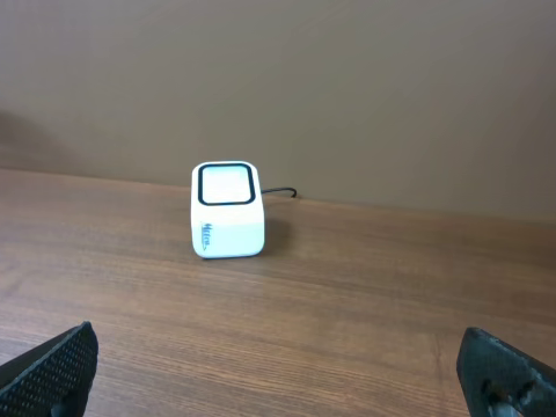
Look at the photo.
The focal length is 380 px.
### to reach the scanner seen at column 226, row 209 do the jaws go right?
no

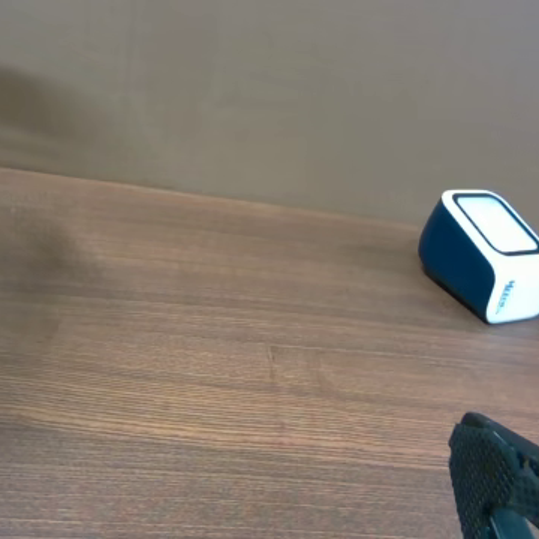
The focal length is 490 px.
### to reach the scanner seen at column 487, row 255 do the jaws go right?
yes

